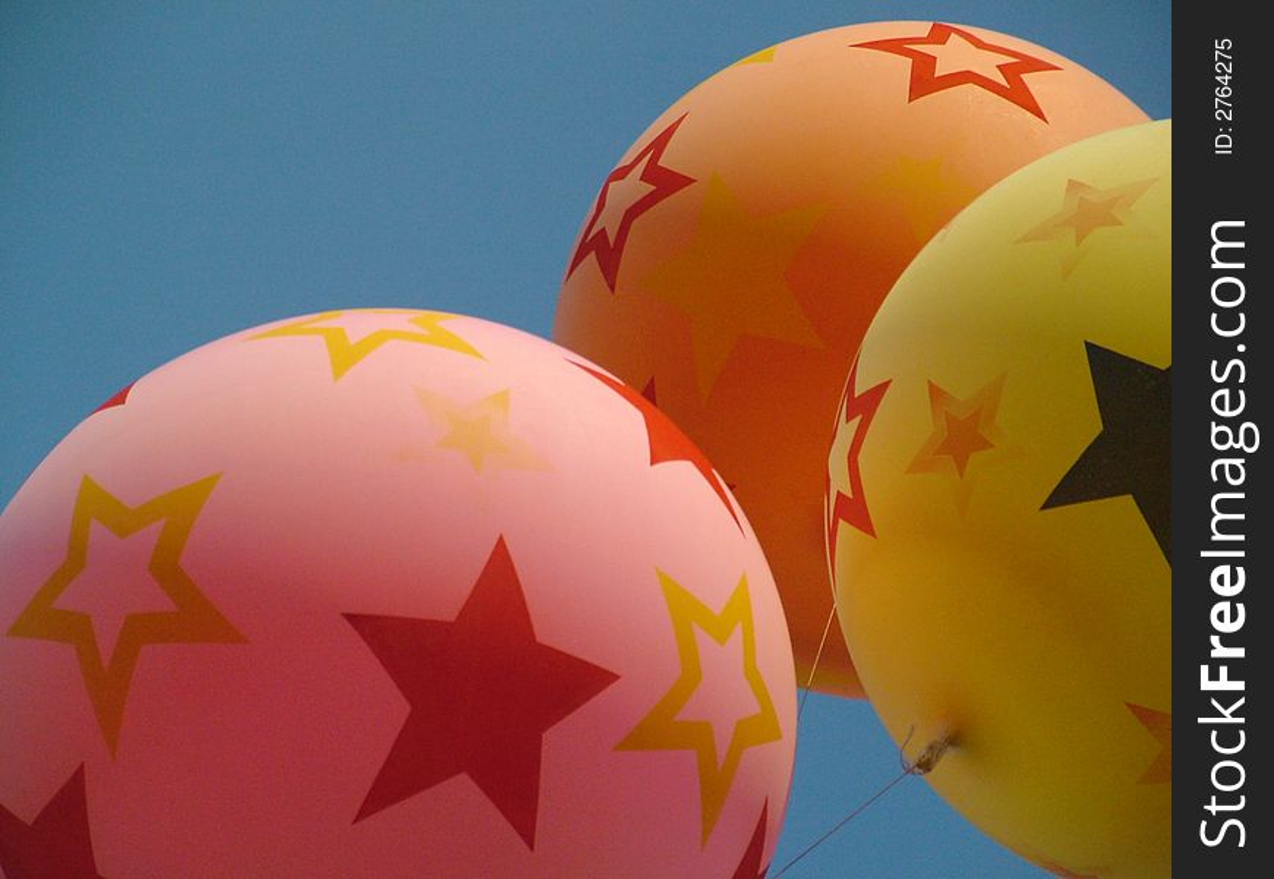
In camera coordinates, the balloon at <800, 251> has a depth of 122.2 centimeters.
